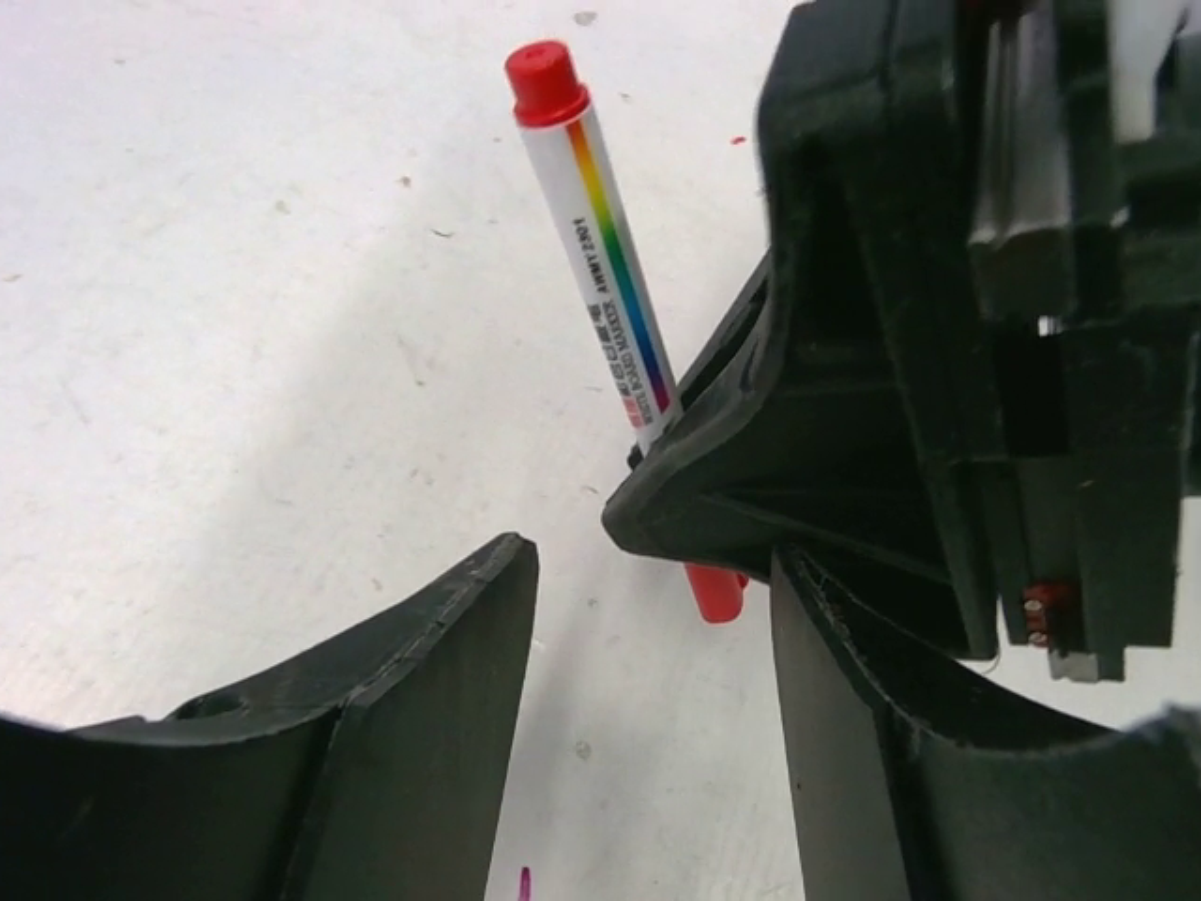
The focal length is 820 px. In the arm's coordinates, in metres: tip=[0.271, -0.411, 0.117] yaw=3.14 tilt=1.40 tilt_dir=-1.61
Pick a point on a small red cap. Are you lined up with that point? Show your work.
Small red cap: at (550, 94)
Going straight down, the gripper lands at: (648, 552)
Offset right in the image ≈ -0.025 m
Offset up in the image ≈ 0.034 m
Image right, in the arm's axes = (cos(yaw), sin(yaw)) = (cos(3.14), sin(3.14)) = (-1.000, 0.002)
Image up, in the arm's axes = (-sin(yaw), cos(yaw)) = (-0.002, -1.000)
Move = offset right × image right + offset up × image up = -0.025 × (-1.000, 0.002) + 0.034 × (-0.002, -1.000) = (0.025, -0.034) m
New position = tip + move = (0.271, -0.411) + (0.025, -0.034) = (0.296, -0.445) m
Distance to move = √(0.025² + (-0.034)²) = 0.042 m
Lined up (within 0.02 m)? 0.042 ≥ 0.02, so no
